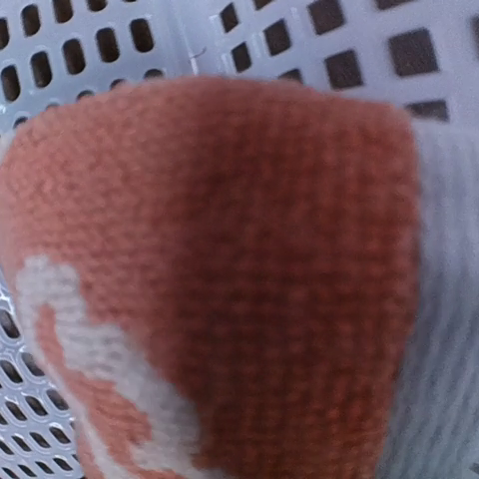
Looking at this frame, how far are the fingertips from the basket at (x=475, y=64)? Report lengths in metres.
=> 0.101 m.
